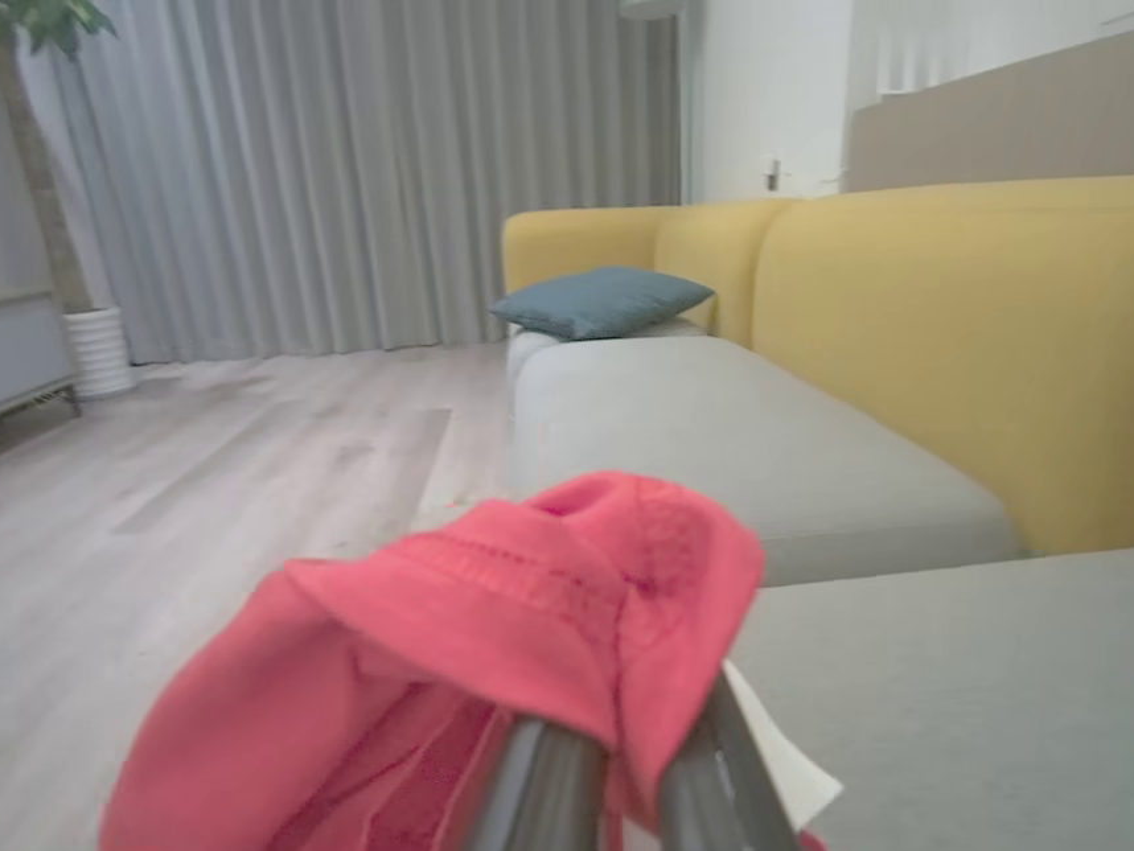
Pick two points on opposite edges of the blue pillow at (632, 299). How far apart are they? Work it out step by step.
Actual size: about 63.4 cm
Edges: (495, 315), (713, 290)
Apparent size = sqrt((713 - 495)^2 + (315 - 290)^2) = 219 px
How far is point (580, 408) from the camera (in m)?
1.039
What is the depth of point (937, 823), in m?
0.297
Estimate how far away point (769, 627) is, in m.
0.458
